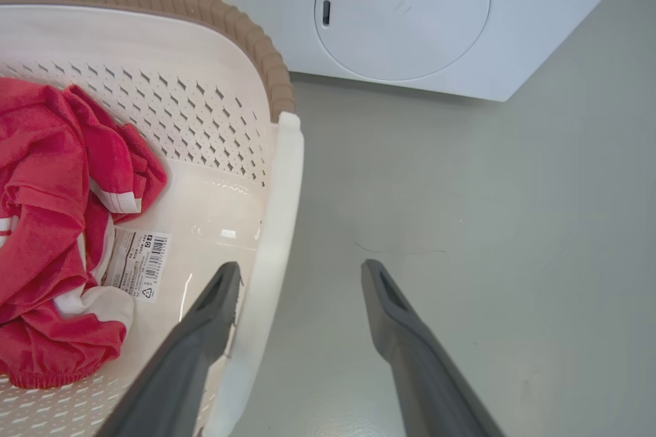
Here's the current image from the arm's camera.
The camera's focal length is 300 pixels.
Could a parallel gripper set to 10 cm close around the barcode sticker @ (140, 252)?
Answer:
yep
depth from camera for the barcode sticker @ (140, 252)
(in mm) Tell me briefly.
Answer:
The barcode sticker @ (140, 252) is at a depth of 235 mm.
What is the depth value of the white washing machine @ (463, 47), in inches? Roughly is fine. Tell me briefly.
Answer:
The camera sees the white washing machine @ (463, 47) at a depth of 8 in.
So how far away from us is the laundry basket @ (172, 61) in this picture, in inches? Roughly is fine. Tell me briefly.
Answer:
The camera sees the laundry basket @ (172, 61) at a depth of 7 in.
